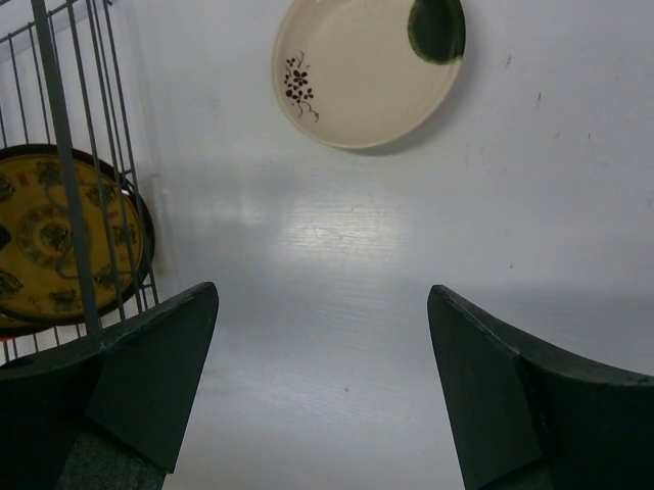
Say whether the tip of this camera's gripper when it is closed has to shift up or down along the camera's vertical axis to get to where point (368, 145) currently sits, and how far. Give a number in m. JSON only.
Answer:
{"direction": "up", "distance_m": 0.098}

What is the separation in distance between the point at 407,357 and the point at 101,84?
38.3cm

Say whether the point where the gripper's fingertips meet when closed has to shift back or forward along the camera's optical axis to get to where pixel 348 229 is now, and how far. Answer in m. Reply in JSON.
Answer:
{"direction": "forward", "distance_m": 0.180}

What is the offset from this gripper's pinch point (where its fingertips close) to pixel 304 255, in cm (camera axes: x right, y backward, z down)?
(-1.7, -19.3, -1.3)

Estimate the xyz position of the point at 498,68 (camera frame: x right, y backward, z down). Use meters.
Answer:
(0.126, -0.293, -0.136)

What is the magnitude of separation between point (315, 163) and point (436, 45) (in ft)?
0.43

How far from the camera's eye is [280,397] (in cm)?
34.9

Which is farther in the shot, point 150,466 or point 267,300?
point 267,300

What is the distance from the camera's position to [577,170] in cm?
27.7

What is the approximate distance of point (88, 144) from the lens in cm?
41.0

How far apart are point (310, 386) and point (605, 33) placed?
0.35 metres

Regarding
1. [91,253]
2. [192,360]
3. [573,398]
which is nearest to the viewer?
[573,398]

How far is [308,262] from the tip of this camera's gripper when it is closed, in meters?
0.19

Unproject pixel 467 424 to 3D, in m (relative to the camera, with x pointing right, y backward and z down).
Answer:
(0.036, -0.103, 0.046)

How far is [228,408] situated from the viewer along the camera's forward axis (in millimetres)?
365

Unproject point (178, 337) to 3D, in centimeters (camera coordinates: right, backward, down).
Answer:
(-4.4, -11.5, 2.6)

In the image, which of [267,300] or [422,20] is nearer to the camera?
[422,20]

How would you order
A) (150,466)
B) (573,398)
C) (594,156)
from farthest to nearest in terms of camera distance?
(594,156) > (150,466) > (573,398)

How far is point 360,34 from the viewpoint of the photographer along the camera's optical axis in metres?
0.32

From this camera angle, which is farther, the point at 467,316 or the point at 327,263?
the point at 327,263

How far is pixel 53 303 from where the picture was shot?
1.052 feet

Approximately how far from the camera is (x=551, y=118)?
11.10 inches

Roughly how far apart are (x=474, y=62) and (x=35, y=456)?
332mm

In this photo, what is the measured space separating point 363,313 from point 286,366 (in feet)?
0.28

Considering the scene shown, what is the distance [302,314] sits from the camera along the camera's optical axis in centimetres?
34.2

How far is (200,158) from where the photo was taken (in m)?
0.37

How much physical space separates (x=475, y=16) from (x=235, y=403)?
0.38 meters
